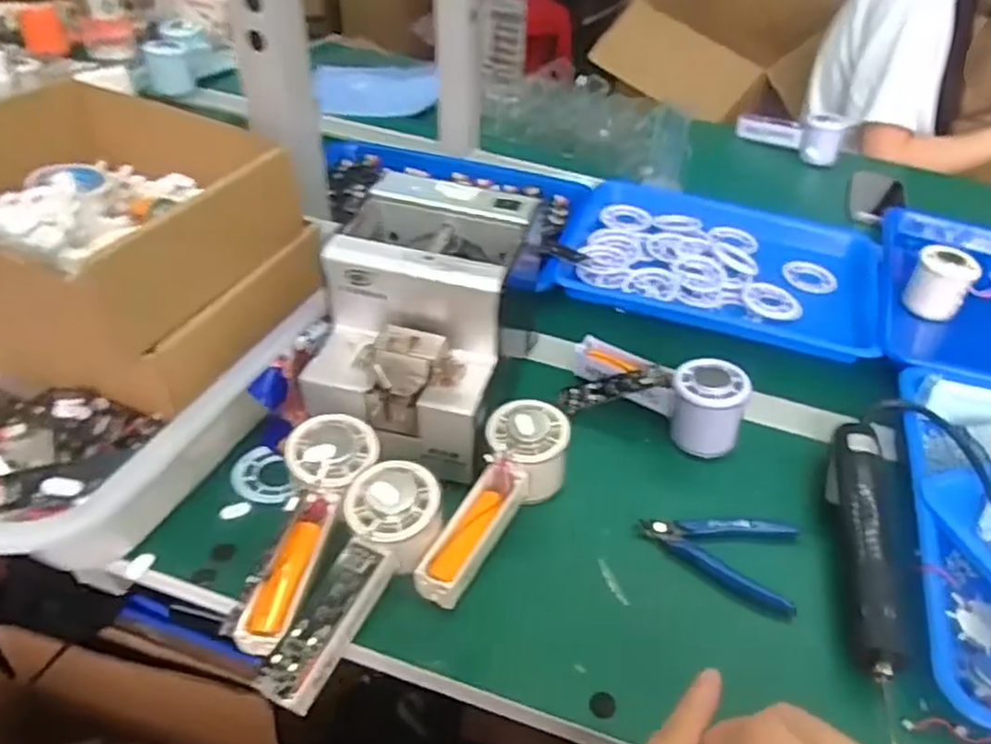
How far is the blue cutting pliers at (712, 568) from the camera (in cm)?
50.4
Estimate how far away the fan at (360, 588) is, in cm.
42.8
